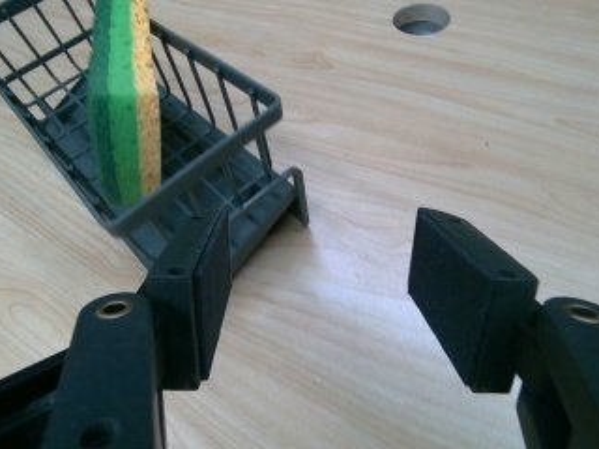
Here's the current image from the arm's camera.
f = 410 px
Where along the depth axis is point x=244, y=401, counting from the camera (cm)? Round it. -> 21 cm
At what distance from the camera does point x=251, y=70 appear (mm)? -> 358 mm
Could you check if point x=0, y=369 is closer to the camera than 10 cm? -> No
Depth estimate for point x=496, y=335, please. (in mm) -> 75 mm
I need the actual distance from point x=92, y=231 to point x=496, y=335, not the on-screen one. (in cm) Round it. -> 28 cm
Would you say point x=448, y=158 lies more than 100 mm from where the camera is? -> Yes
